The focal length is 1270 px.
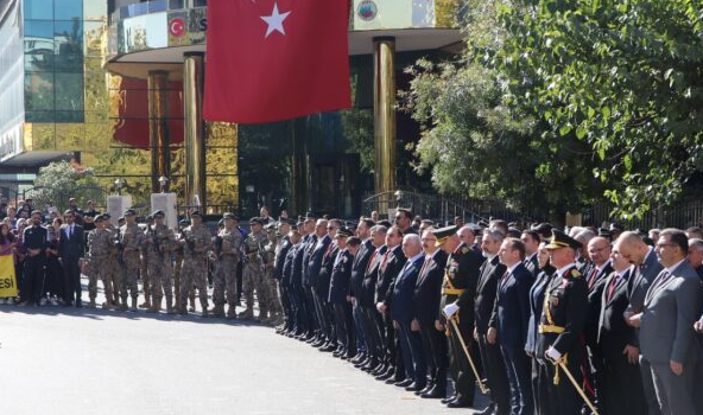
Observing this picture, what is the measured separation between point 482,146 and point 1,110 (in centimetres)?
4810

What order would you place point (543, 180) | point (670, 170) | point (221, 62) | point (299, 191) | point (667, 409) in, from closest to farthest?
point (667, 409)
point (670, 170)
point (543, 180)
point (221, 62)
point (299, 191)

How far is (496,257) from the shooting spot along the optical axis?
483 inches

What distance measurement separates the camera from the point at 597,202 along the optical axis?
22018mm

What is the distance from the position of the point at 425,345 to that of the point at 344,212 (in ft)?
107

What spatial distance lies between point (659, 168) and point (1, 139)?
5424 cm

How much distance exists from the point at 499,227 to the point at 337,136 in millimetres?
34195

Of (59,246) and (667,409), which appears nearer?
(667,409)

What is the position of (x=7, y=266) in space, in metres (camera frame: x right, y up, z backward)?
(-7.05, -1.20, -25.85)

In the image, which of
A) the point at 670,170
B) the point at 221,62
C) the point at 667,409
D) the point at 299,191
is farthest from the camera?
the point at 299,191

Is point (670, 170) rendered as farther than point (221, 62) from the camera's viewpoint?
No

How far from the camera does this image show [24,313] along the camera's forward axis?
2362 cm

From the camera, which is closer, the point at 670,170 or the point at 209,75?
the point at 670,170

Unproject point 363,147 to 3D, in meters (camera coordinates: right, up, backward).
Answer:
(0.44, 2.13, -45.31)

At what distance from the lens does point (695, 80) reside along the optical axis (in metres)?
13.4

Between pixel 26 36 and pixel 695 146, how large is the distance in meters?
43.5

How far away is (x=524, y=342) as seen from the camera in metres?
11.4

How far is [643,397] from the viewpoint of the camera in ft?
35.9

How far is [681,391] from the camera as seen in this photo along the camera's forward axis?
9737 mm

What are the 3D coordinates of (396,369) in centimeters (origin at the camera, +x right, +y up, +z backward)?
(53, -192, -1504)

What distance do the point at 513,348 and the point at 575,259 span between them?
3.83ft

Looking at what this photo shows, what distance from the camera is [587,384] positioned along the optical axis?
11479 mm

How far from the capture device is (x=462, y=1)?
3443 centimetres
